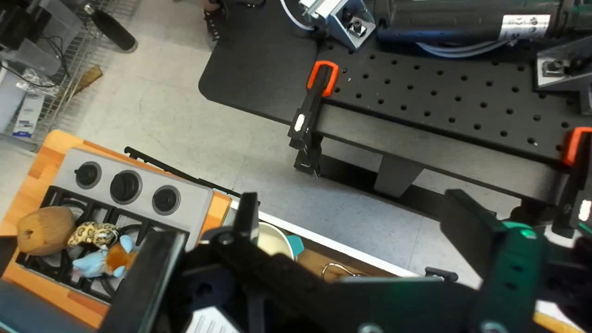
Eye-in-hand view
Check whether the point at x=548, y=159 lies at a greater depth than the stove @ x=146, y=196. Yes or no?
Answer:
no
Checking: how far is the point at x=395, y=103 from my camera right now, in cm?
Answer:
39.2 cm
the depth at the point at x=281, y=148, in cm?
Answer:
118.9 cm
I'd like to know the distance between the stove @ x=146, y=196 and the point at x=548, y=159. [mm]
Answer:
562 mm
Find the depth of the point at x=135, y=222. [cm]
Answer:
57.2 cm
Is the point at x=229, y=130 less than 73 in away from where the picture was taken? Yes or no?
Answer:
yes
